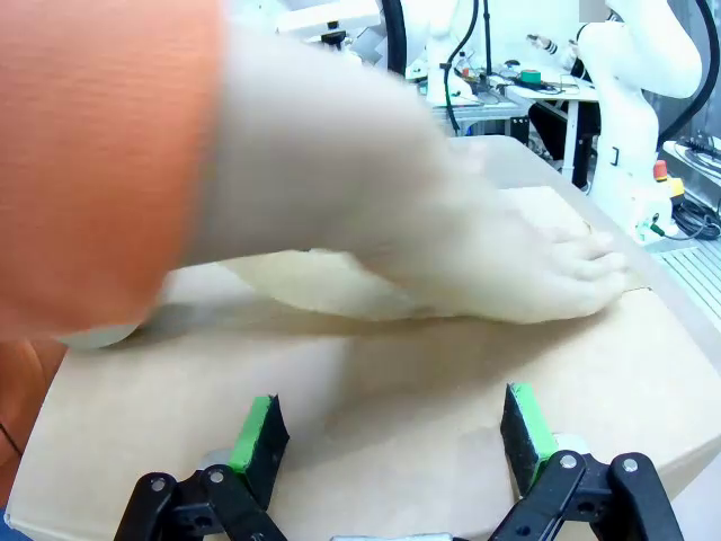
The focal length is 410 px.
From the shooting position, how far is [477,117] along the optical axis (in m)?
1.518

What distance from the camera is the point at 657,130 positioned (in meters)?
0.543

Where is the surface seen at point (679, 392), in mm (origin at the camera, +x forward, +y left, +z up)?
(145, -151, -55)

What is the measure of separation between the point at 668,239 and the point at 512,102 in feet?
3.863

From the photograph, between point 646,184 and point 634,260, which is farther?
point 646,184

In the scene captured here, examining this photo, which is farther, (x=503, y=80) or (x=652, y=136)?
(x=503, y=80)

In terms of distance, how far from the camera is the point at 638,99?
540 mm

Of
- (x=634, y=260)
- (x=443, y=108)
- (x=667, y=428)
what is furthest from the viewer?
(x=443, y=108)

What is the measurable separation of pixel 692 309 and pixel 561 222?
8.04 inches

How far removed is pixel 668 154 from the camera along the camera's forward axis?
81.3 cm

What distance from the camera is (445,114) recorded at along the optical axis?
1.499 m

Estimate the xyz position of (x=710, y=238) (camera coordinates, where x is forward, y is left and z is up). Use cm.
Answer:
(62.8, -73.3, 8.1)

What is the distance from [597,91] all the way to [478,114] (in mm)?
975

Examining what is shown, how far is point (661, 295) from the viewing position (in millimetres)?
335

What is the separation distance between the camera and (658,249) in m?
0.599

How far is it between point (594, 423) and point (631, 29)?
652mm

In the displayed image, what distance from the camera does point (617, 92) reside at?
0.553 m

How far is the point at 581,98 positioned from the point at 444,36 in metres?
0.675

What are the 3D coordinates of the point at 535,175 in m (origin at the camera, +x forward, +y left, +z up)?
(0.581, -0.271, 0.157)

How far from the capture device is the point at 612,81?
0.555 meters

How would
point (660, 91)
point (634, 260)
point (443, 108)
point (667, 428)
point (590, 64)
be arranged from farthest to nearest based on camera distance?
point (443, 108) → point (590, 64) → point (660, 91) → point (634, 260) → point (667, 428)

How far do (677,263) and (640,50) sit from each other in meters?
0.368

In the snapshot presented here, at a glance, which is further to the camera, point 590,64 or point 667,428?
point 590,64
